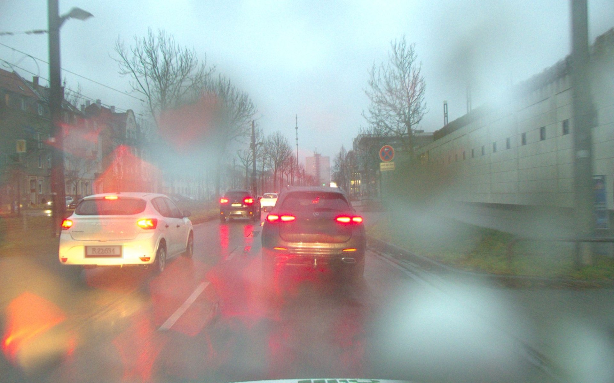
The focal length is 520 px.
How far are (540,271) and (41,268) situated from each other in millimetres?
7776

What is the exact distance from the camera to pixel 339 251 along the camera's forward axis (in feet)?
27.4

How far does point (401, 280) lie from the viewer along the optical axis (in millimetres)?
8593

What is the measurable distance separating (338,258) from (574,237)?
12.0 feet

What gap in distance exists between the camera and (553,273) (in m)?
7.93

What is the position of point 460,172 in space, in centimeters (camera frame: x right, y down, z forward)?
(1164, -116, 4038)

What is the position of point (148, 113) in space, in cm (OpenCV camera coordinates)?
(-723, -318, 2285)

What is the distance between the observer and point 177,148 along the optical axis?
208 ft

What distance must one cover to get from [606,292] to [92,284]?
7637mm

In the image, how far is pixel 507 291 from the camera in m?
7.64

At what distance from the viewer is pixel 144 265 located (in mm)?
8580

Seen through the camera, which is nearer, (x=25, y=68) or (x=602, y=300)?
(x=602, y=300)

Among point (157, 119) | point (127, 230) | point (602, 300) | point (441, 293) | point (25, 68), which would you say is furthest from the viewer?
point (157, 119)

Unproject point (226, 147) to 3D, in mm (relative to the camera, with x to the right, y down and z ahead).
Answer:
(-6137, -2810, 37165)

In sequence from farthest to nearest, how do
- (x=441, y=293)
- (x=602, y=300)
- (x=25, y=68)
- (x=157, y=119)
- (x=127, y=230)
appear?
(x=157, y=119), (x=25, y=68), (x=127, y=230), (x=441, y=293), (x=602, y=300)

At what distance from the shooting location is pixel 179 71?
25.6 meters

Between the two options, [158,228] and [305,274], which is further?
[158,228]

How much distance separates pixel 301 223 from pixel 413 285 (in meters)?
2.05

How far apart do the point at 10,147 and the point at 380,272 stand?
46.2 feet

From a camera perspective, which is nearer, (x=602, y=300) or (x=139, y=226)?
(x=602, y=300)

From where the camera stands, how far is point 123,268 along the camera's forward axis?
333 inches

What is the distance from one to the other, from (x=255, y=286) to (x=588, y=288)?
493 centimetres

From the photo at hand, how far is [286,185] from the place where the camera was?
336 inches
